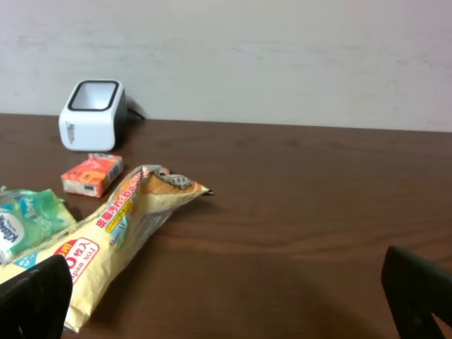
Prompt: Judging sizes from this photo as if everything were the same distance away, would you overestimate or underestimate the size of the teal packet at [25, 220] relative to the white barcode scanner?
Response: Overestimate

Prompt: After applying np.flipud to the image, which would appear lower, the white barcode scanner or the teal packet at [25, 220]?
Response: The white barcode scanner

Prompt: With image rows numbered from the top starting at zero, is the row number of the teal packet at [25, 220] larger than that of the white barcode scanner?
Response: Yes

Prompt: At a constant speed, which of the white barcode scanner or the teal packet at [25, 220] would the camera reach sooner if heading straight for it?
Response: The teal packet

